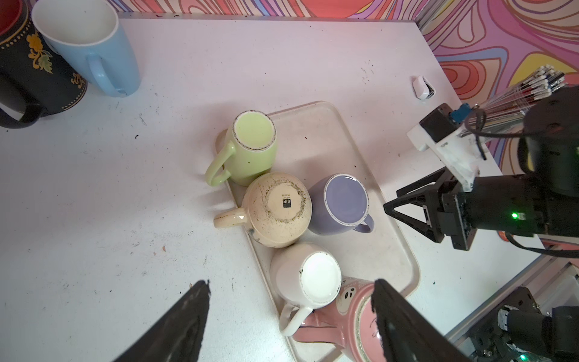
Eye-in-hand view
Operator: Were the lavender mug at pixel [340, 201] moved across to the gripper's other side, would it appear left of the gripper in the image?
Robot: yes
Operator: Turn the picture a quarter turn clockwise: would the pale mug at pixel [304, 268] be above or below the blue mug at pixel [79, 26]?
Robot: below
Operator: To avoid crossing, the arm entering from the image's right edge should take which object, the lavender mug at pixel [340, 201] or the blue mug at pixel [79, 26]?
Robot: the lavender mug
